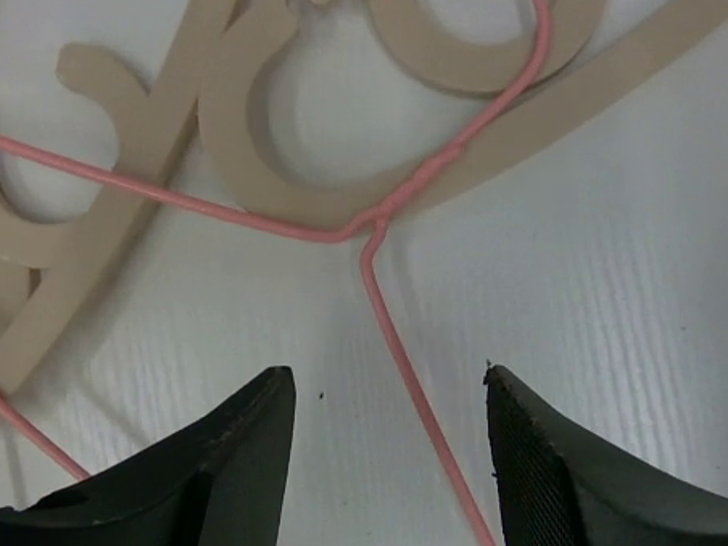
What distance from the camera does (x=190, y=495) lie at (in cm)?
7.9

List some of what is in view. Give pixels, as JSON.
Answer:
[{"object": "pink wire", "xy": [408, 368]}]

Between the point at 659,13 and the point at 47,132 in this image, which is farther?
the point at 47,132

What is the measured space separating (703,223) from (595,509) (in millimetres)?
164

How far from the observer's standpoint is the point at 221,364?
0.722ft

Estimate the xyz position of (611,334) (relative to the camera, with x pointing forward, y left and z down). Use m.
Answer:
(0.205, -0.082, 0.020)

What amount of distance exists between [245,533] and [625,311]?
0.493ft

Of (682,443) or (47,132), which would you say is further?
(47,132)

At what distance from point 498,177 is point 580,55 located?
0.160 ft

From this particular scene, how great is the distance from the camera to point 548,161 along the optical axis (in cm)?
21.0

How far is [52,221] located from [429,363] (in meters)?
0.143

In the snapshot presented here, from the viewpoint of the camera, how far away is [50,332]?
0.703ft

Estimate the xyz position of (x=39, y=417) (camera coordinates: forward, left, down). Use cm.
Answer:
(22.7, 11.7, 5.3)

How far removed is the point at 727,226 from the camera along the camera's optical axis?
0.663 ft

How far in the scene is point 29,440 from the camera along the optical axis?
0.744 feet

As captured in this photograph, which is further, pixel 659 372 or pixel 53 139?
pixel 53 139

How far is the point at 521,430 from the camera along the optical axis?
10.7cm

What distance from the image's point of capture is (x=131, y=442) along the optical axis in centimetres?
22.3
